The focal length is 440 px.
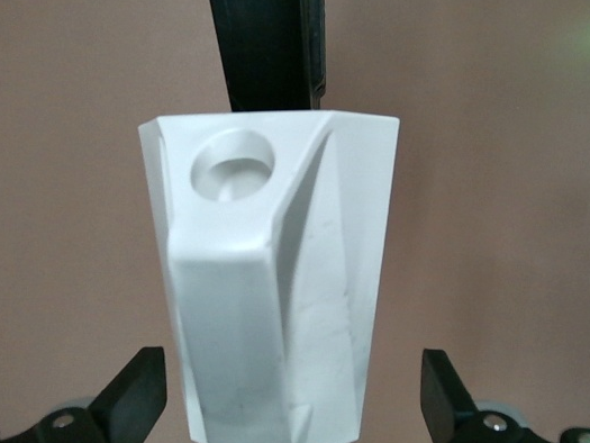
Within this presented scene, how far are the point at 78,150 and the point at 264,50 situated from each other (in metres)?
0.398

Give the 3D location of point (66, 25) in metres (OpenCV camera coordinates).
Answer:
(-0.259, -0.223, 0.501)

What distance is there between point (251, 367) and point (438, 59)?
0.512 m

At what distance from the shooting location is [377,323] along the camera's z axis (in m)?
0.519

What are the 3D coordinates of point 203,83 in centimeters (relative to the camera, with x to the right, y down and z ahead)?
(-10.6, -16.1, 51.0)

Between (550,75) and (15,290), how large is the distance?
692 millimetres

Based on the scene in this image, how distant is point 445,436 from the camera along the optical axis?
119mm

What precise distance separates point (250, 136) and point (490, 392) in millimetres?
532

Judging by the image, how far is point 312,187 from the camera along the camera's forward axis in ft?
0.394

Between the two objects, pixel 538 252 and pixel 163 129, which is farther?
pixel 538 252

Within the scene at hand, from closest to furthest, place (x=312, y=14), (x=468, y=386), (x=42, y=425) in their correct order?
(x=42, y=425), (x=312, y=14), (x=468, y=386)

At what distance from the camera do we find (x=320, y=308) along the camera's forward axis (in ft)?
0.425

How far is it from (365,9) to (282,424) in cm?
51.5

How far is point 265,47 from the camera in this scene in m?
0.176

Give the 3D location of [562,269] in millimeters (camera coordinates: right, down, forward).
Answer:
(341, 61, 535)

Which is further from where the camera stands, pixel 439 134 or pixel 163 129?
pixel 439 134

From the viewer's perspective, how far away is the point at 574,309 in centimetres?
53.6

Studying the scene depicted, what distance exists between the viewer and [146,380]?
139 mm

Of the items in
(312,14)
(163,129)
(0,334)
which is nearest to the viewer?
(163,129)

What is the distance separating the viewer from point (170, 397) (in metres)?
0.504

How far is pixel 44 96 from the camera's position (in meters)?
0.498

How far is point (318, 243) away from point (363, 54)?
45.8 centimetres

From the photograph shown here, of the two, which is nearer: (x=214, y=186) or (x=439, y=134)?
(x=214, y=186)
